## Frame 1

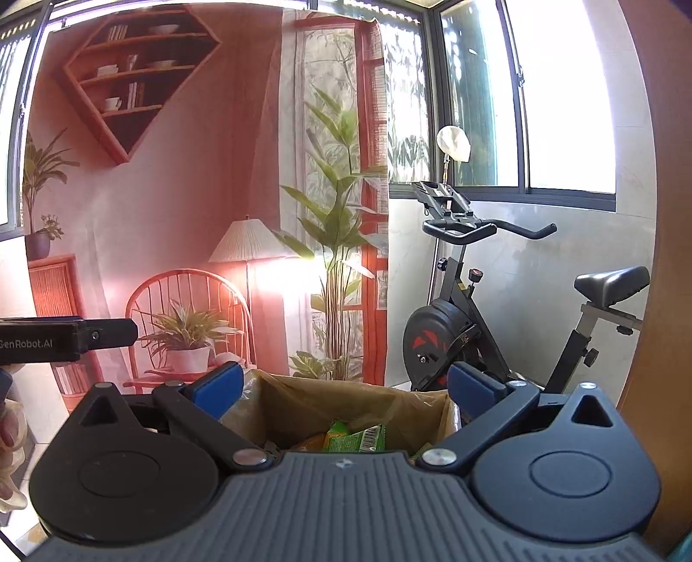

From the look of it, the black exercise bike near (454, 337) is 118.5 cm from the camera.
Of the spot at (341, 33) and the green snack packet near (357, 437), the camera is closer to the green snack packet near (357, 437).
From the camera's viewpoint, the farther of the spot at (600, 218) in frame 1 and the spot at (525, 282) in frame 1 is the spot at (525, 282) in frame 1.
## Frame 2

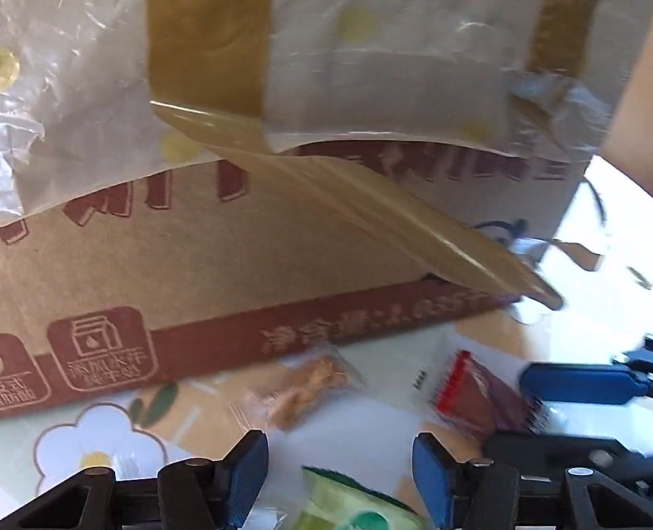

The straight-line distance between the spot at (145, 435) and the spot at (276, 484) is 5.5 cm.
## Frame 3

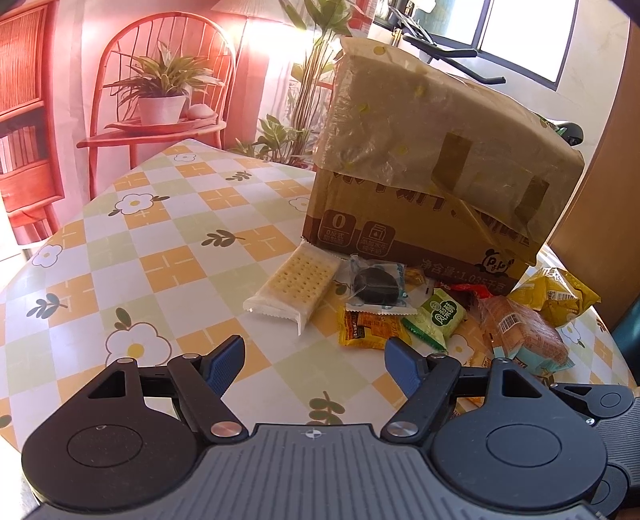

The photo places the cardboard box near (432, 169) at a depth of 26.2 cm.
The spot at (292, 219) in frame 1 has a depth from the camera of 96.5 cm.
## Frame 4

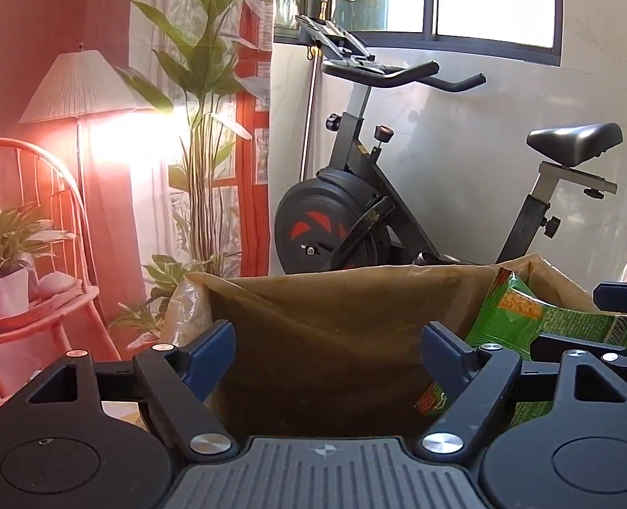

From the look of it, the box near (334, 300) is 30.4 cm from the camera.
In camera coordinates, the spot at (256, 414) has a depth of 31.6 cm.
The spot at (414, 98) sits 124.2 cm from the camera.
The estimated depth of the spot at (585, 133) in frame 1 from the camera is 89.9 cm.
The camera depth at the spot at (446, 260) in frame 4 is 107.8 cm.
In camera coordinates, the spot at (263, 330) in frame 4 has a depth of 29.8 cm.
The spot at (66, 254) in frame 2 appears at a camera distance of 11.7 cm.
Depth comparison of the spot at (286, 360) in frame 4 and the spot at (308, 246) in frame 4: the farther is the spot at (308, 246) in frame 4.
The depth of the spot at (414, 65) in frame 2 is 11.7 cm.
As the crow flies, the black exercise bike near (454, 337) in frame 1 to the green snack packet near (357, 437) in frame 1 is 93.8 cm.
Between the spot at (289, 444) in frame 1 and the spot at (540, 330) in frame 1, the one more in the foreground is the spot at (289, 444) in frame 1.
